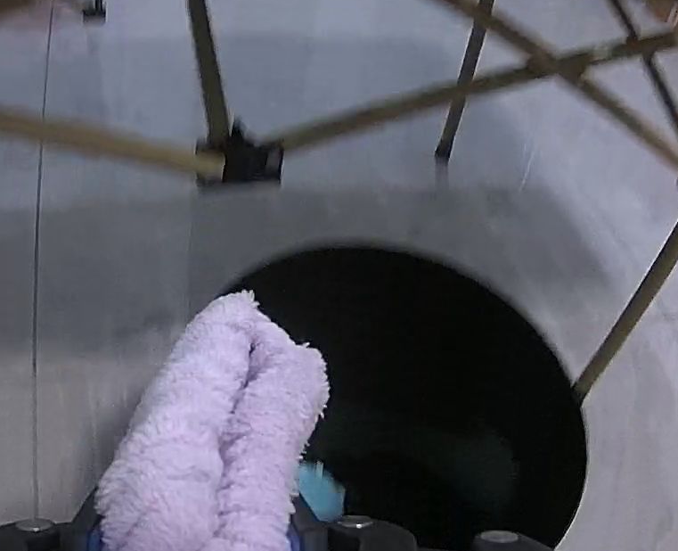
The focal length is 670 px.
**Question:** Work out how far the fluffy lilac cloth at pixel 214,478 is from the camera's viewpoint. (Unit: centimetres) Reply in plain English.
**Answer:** Somewhere near 11.8 centimeters.

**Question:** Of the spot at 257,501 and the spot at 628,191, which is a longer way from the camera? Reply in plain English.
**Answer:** The spot at 628,191 is further away.

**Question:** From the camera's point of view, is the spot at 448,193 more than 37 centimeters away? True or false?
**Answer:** true

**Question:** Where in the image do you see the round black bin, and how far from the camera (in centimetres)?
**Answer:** 450,398, 44.0 centimeters

